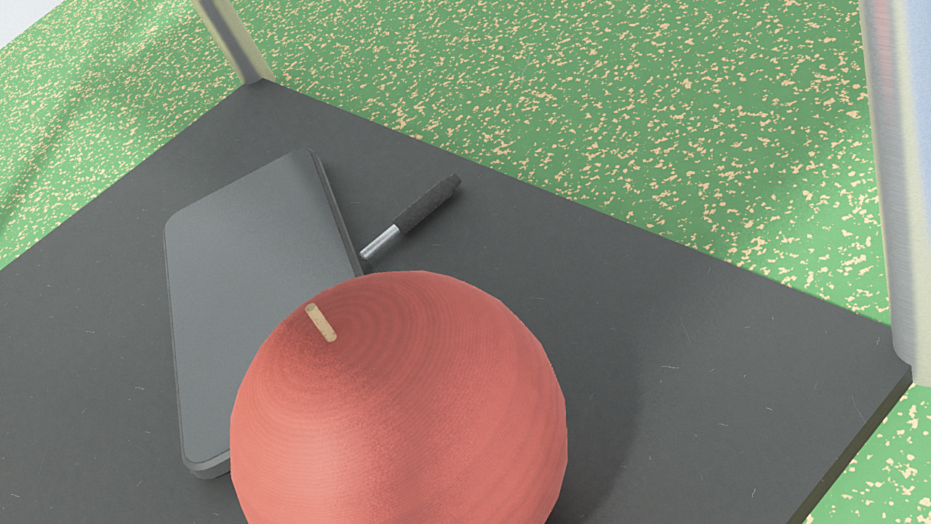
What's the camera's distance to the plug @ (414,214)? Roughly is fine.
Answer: 346 mm
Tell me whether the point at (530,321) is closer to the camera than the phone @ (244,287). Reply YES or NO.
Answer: YES
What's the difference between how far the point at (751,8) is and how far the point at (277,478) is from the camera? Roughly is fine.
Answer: 188 mm
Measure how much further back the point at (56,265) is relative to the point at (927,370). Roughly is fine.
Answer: 200 mm
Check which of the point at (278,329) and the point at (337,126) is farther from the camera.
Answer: the point at (337,126)
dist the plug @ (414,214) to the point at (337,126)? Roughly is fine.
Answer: 100 mm
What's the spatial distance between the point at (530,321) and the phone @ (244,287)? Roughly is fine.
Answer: 118 mm
